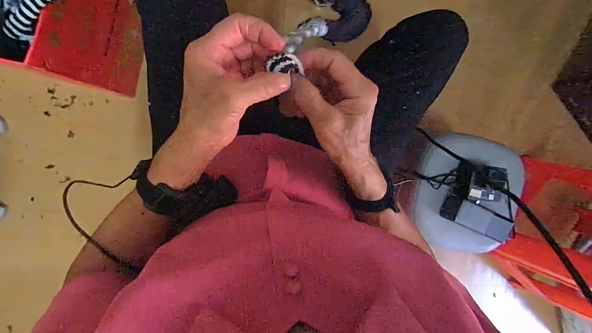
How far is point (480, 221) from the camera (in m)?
0.546
